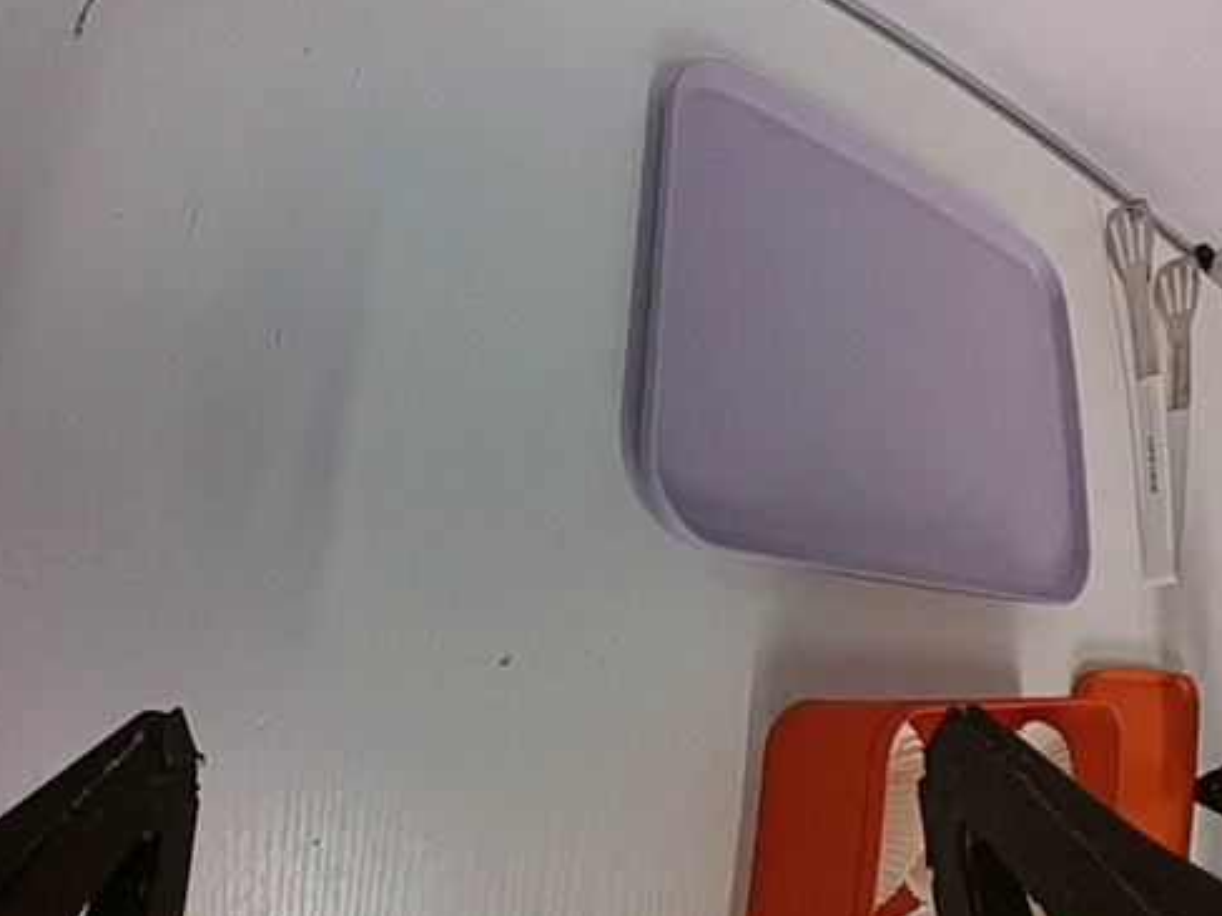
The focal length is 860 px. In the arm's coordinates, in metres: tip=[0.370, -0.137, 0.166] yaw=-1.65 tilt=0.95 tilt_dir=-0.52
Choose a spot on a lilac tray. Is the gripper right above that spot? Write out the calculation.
Lilac tray: at (861, 385)
Going straight down, the gripper lands at: (280, 701)
Gap right in the image: about 0.240 m
Gap up in the image: about 0.131 m
Image right, in the arm's axes = (cos(yaw), sin(yaw)) = (cos(-1.65), sin(-1.65)) = (-0.079, -0.997)
Image up, in the arm's axes = (-sin(yaw), cos(yaw)) = (0.997, -0.079)
Move = gap right * image right + gap up * image up = 0.240 * (-0.079, -0.997) + 0.131 * (0.997, -0.079) = (0.112, -0.250) m
New position = tip + move = (0.370, -0.137) + (0.112, -0.250) = (0.482, -0.387) m
Length of the move = sqrt(0.112^2 + (-0.250)^2) = 0.274 m
Lined up (within 0.02 m)? 0.274 >= 0.02, so no
